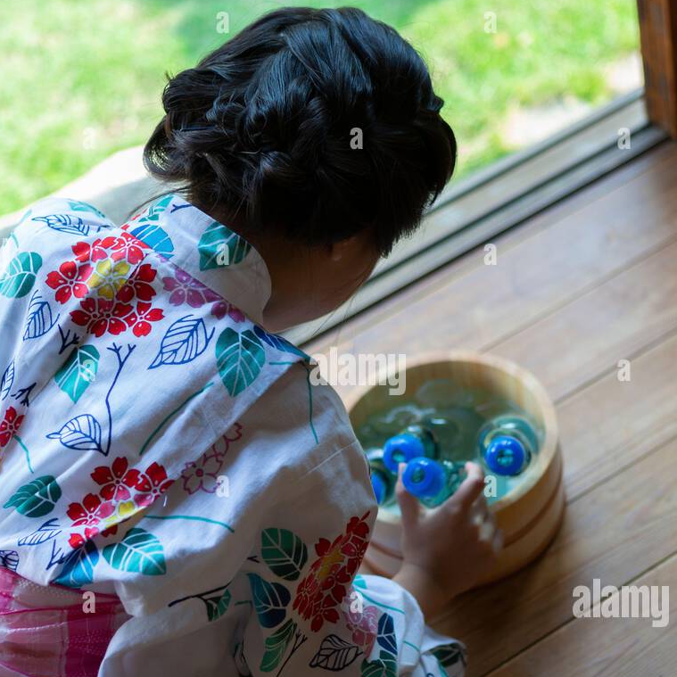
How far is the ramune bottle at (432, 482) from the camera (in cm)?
141.6
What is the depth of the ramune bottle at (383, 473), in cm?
147.3
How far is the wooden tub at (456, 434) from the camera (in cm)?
143.8
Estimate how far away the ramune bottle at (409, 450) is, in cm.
145.9
